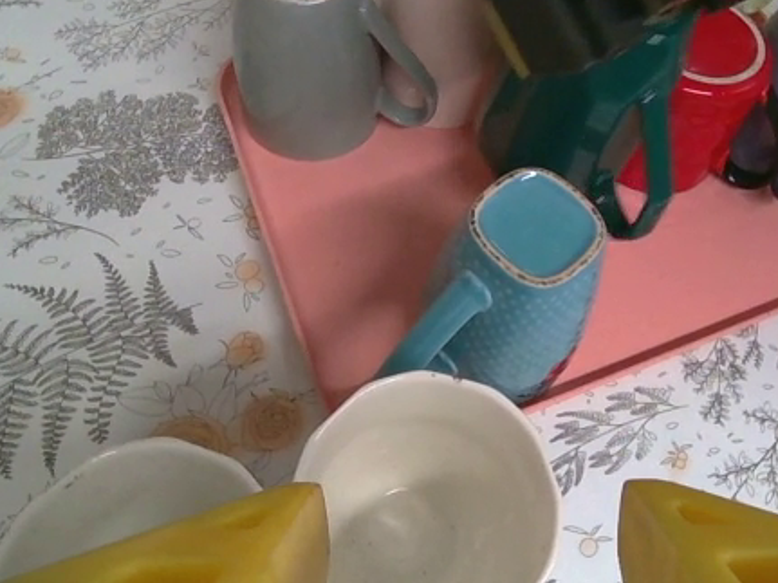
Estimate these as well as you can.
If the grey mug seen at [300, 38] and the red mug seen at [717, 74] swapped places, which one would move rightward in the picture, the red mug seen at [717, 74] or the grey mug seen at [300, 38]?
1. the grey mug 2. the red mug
1. the grey mug
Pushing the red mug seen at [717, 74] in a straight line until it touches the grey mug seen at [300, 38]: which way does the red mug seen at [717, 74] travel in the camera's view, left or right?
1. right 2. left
2. left
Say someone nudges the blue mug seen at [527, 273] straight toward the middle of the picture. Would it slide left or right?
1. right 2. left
2. left
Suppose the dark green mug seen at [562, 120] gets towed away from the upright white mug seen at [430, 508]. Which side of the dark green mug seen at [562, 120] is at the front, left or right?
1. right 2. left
1. right
